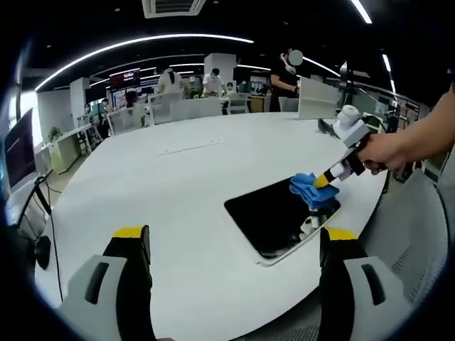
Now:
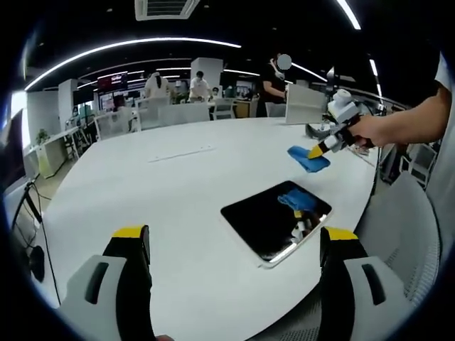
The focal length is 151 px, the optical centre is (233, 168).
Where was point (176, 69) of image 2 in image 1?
[190, 65]
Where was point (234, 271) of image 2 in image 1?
[231, 266]
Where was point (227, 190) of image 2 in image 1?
[233, 184]
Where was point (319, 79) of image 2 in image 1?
[333, 74]
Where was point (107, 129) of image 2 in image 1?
[120, 125]
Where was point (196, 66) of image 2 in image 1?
[210, 62]
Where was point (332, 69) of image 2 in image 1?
[345, 64]
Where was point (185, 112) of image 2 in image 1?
[198, 107]
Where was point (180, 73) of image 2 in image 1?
[193, 69]
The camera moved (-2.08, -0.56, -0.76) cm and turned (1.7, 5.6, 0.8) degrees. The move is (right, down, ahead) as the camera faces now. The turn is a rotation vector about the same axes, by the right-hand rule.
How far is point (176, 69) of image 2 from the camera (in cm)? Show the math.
In image 1: (190, 65)
Lens distortion: too large to triangulate
Estimated depth ~ 432.1 cm
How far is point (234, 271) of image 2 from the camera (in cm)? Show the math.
In image 1: (231, 266)
Lens distortion: too large to triangulate
Estimated depth ~ 20.0 cm
